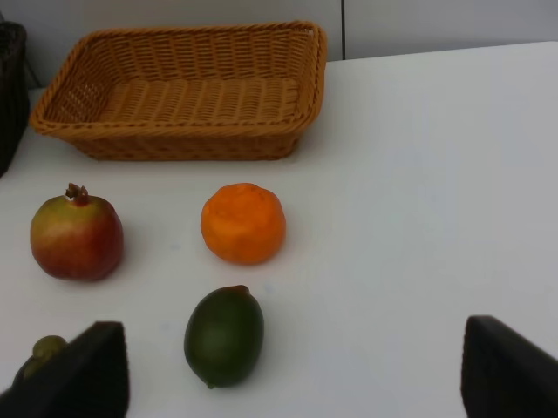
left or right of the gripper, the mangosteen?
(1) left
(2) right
(1) left
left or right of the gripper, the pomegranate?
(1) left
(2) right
(1) left
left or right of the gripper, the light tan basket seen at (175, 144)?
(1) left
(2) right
(1) left
